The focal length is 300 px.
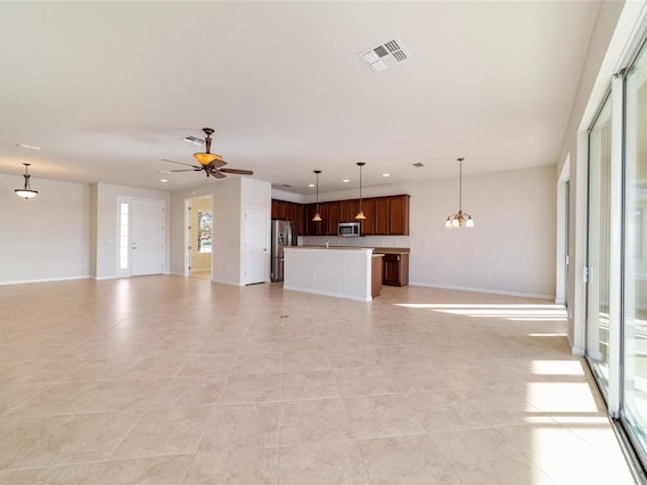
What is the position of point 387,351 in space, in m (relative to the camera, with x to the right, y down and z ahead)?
(0.69, 1.16, 3.21)

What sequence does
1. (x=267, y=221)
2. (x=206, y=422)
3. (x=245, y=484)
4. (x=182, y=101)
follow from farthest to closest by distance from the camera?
(x=267, y=221) → (x=182, y=101) → (x=206, y=422) → (x=245, y=484)

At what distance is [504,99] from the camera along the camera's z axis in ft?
10.7

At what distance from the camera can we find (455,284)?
723cm

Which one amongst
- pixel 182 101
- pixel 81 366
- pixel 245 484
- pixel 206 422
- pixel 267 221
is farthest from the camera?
pixel 267 221

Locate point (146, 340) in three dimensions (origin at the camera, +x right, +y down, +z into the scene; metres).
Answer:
(-2.03, 1.13, 3.50)

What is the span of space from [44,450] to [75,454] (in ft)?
0.66

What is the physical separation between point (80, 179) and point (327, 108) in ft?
24.9

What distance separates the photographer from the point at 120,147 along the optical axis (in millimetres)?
5086

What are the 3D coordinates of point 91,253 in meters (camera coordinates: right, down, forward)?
(-6.57, 0.31, 8.71)

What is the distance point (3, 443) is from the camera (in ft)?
5.81

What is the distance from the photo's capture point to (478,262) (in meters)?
6.87

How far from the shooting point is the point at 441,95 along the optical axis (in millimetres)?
3166

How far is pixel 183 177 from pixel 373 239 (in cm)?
523

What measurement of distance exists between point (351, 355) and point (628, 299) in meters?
2.19

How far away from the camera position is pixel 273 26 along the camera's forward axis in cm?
218

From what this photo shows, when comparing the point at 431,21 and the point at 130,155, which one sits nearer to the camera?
the point at 431,21

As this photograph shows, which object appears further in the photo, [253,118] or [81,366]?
[253,118]

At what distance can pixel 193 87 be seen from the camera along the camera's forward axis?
305 centimetres

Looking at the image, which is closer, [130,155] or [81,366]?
[81,366]

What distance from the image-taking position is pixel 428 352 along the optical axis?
3.17 meters

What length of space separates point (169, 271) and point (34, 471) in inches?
357

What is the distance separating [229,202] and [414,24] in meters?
6.44
